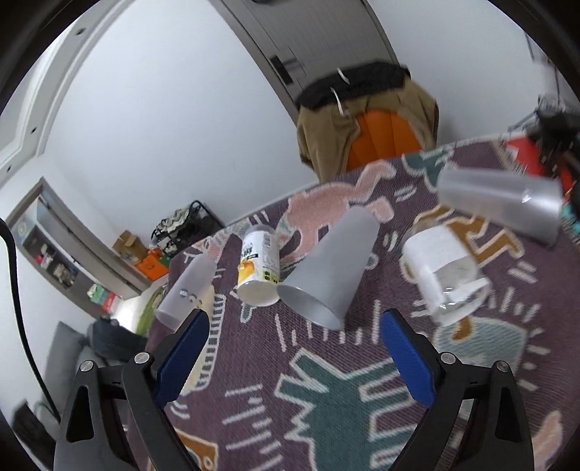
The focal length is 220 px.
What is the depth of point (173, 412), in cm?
25.9
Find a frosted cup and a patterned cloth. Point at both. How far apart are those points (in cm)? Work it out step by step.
Frosted cup: at (321, 287), depth ~ 21.0 cm
Patterned cloth: at (286, 393), depth ~ 22.1 cm
Offset across the image ~ 13.6 cm
Depth offset = 22.1 - 21.0 = 1.1 cm
Total distance = sqrt(offset across the image**2 + depth offset**2) = sqrt(13.6**2 + 1.1**2) = 13.6 cm
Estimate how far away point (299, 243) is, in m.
0.378
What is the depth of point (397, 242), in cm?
28.0
